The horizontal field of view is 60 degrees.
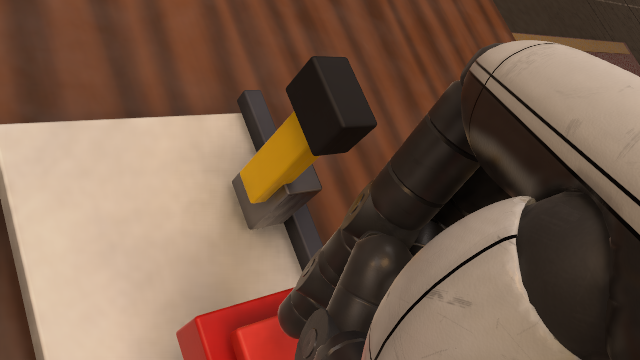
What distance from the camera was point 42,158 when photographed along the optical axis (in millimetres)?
305

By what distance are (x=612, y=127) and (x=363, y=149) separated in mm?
379

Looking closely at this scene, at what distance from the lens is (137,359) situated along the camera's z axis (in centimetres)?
28.3

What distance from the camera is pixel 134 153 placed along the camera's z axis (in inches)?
13.25

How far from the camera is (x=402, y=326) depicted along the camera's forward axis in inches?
4.39

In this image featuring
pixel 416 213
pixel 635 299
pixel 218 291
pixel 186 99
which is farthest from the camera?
pixel 186 99

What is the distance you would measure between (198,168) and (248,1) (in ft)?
0.662

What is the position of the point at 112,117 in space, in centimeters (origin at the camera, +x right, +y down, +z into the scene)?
(-13.6, -4.1, 36.5)

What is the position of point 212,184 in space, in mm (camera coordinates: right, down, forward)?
(-69, 3, 356)

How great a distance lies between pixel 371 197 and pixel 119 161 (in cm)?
19.3

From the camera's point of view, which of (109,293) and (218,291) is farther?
(218,291)

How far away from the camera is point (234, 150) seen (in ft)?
1.239

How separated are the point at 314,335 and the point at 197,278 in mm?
158

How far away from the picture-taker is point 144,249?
31.2 centimetres

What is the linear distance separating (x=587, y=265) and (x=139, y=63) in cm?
36.4

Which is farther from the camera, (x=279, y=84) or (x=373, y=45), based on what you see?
(x=373, y=45)

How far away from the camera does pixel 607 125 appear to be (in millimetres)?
103

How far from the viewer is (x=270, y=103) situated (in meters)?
0.447

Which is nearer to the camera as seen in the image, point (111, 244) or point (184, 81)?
point (111, 244)

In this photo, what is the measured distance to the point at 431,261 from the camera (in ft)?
0.364

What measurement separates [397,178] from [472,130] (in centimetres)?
4.4

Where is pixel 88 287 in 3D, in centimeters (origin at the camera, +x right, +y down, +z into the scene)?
(-11.9, 5.5, 28.7)

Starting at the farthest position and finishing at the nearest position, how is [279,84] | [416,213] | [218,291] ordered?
[279,84] > [218,291] > [416,213]
